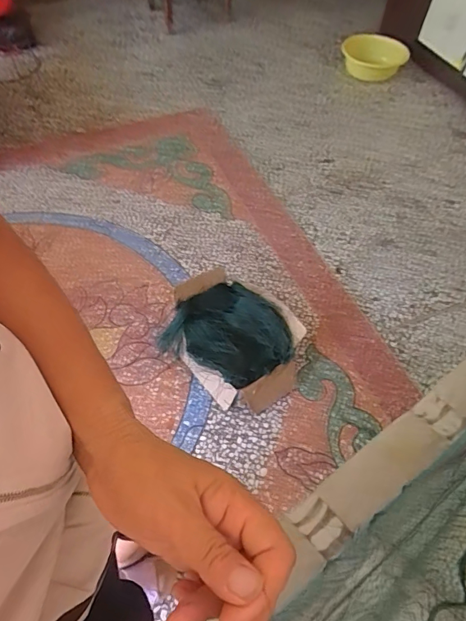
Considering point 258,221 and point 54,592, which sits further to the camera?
point 258,221

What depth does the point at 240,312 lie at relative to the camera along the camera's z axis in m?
1.309

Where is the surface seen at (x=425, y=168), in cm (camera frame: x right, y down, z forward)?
(85.7, -61.7, 205.3)

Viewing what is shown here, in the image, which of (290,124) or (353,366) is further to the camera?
(290,124)

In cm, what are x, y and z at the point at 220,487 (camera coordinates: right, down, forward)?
(-0.7, 9.1, 20.5)

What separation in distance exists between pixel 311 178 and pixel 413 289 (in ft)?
2.142

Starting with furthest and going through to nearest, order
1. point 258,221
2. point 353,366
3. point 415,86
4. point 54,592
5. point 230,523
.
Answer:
point 415,86, point 258,221, point 353,366, point 54,592, point 230,523

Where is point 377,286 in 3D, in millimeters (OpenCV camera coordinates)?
(523, -77, 1606)

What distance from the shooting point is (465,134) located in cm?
223.3

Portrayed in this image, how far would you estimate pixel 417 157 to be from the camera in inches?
82.03

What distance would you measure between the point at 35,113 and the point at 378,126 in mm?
1587

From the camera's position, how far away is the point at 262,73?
2.263 meters

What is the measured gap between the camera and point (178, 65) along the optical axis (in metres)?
2.253

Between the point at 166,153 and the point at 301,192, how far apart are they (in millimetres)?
603

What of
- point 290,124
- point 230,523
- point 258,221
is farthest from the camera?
point 290,124

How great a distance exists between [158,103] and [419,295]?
1467 mm

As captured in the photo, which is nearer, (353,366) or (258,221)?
(353,366)

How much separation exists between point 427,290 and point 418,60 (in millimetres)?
1404

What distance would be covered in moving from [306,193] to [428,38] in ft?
4.133

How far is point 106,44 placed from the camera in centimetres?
236.2

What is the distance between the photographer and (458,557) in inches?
9.73

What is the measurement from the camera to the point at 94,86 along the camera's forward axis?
2.155 m

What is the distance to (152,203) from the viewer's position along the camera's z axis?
1766 mm
